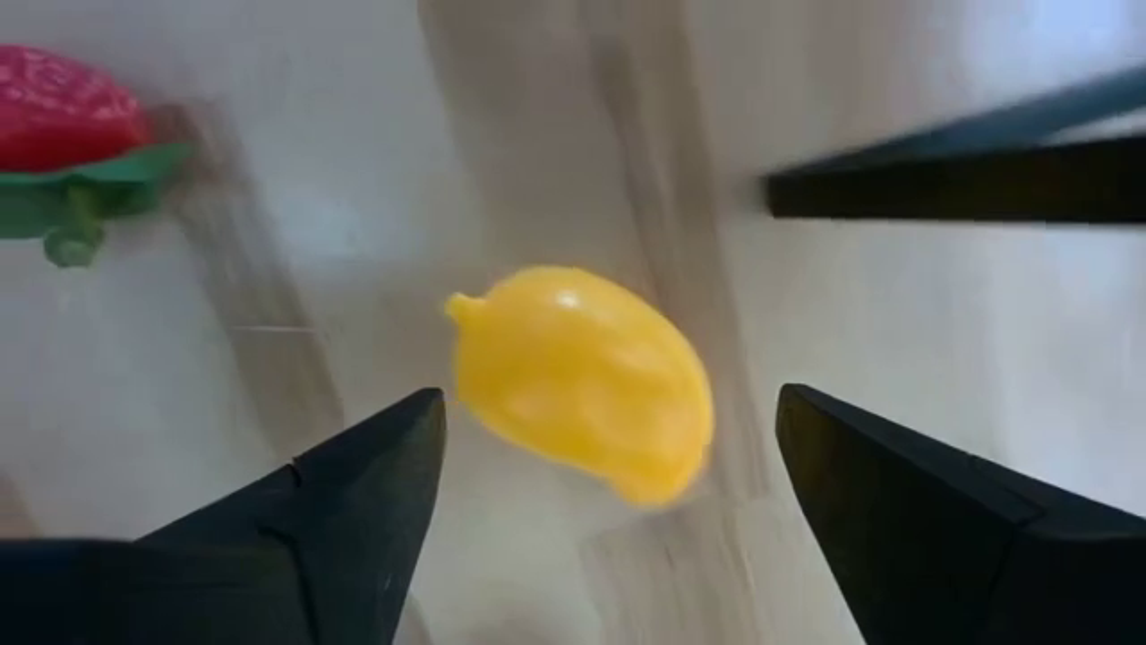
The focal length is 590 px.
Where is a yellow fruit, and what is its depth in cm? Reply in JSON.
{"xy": [582, 404], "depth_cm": 11.8}
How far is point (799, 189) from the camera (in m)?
0.133
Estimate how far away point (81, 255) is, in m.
0.106
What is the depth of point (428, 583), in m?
0.146
